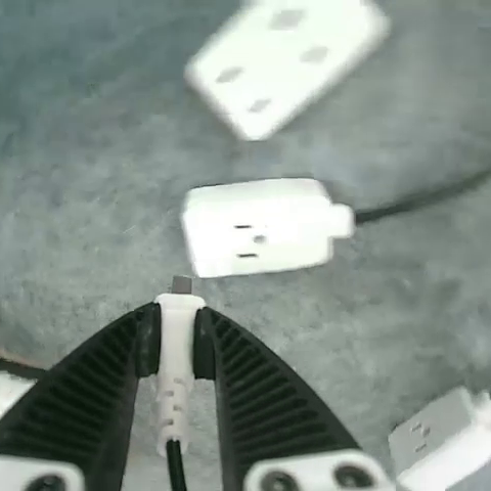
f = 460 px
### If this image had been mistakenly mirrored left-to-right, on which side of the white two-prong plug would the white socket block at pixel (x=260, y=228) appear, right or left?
Left.

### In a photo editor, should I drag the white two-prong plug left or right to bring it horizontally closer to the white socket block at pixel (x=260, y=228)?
Right.

